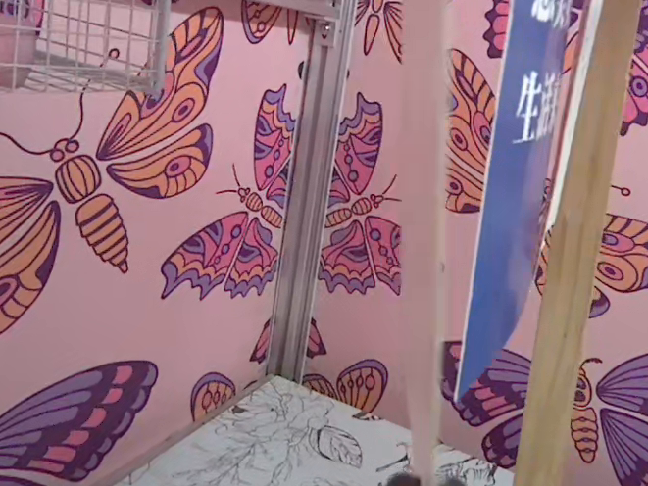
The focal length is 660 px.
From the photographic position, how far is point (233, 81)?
2.131ft

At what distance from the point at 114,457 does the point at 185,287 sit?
14.5 centimetres

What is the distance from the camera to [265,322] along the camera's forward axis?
2.649 feet

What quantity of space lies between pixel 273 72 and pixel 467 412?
40.8 centimetres

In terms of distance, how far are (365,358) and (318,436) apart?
13.5 cm

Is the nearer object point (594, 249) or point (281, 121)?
point (594, 249)

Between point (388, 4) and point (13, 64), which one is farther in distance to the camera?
point (388, 4)

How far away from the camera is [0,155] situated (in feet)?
1.55

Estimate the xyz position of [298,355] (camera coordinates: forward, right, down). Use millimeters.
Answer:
(835, -24, 120)

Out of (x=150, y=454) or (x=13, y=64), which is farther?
(x=150, y=454)

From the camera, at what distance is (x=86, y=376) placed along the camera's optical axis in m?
0.59

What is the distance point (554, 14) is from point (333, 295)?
0.67 metres

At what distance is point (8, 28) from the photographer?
24.5cm

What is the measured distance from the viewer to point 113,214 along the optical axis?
1.866 ft

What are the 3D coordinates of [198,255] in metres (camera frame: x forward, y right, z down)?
(0.674, -0.115, 0.006)

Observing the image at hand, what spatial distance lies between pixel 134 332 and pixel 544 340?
1.243 feet

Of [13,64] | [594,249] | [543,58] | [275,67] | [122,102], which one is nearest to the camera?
[543,58]

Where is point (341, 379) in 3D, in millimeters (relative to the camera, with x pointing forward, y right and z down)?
(830, 27, 148)

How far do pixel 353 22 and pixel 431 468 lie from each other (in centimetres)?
68.9

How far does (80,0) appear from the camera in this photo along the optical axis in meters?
0.48

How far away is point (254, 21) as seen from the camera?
648 millimetres

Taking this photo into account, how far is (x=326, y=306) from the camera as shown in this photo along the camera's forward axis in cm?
82.5

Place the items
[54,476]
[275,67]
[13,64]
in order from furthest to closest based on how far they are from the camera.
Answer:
1. [275,67]
2. [54,476]
3. [13,64]
